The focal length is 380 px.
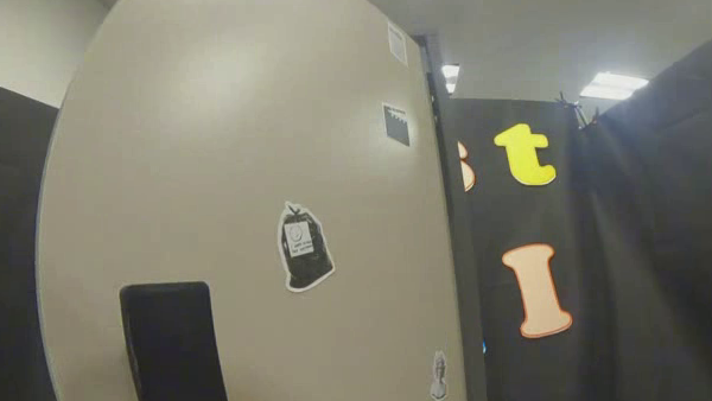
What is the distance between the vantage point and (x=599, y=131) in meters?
1.075

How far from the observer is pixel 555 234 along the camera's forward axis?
1.062m

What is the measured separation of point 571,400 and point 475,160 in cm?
94.0

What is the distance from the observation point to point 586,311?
95.8cm

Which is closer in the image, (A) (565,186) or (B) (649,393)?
(B) (649,393)

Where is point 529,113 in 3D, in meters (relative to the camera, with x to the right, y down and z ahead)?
(0.579, -0.379, 1.213)

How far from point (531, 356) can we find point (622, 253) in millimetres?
465

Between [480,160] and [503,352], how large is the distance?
27.68 inches

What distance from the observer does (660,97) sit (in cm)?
76.5

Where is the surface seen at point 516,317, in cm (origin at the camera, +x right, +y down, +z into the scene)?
(47.7, 38.8, 101.5)

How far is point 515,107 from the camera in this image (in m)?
1.234

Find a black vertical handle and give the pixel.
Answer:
(178, 387)

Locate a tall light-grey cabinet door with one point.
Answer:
(265, 246)

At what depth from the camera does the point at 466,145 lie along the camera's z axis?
122.4 cm

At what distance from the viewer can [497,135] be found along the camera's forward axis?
47.72 inches

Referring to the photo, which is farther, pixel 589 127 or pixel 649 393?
pixel 589 127

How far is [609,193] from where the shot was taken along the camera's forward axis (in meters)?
1.022

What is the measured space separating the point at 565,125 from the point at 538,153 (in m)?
0.175
